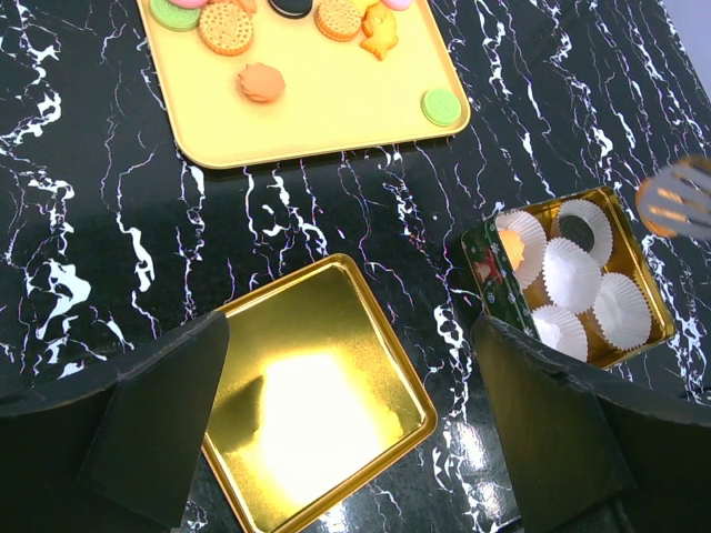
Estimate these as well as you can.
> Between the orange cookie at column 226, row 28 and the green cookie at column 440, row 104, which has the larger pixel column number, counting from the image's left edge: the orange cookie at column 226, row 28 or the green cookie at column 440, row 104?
The green cookie.
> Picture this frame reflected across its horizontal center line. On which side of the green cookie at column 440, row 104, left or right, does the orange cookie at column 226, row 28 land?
Left.
